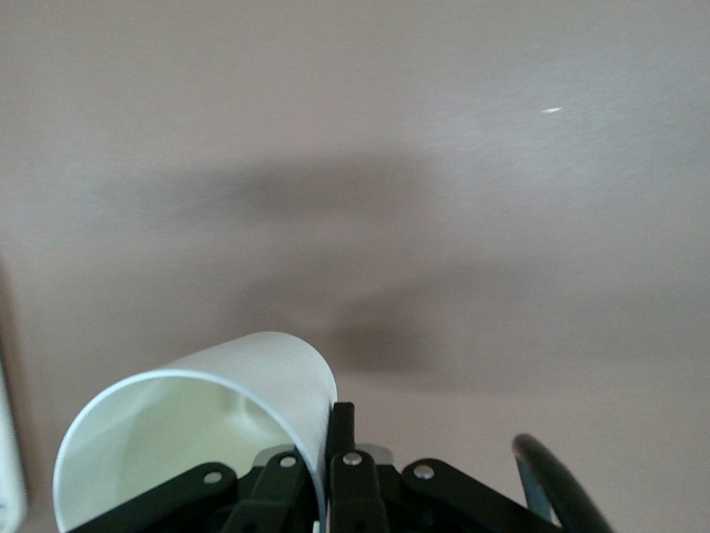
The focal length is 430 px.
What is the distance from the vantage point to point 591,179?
210 mm

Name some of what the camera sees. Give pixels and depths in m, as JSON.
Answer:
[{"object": "cup", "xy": [212, 416], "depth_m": 0.183}]

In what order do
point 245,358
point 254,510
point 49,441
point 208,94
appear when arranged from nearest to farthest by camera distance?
point 254,510 → point 245,358 → point 208,94 → point 49,441

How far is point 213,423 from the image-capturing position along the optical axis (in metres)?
0.182

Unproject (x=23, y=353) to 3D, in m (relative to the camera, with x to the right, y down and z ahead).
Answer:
(-0.220, 0.056, 0.280)

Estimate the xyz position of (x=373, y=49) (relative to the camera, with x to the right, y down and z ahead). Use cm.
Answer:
(0.8, -10.8, 21.1)

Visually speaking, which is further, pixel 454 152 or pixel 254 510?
pixel 454 152

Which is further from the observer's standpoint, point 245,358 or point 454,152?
point 454,152

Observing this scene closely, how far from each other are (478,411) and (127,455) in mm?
179

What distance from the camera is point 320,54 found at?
21.5 cm

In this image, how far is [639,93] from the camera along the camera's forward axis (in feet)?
0.653

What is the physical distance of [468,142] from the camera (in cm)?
21.4

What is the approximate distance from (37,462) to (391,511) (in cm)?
31.2

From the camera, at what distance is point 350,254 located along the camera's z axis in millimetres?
235

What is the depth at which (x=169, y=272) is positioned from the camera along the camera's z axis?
0.253 m

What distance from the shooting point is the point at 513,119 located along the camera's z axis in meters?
0.209

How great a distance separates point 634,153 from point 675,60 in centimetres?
4.3

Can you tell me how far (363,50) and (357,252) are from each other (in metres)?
0.102
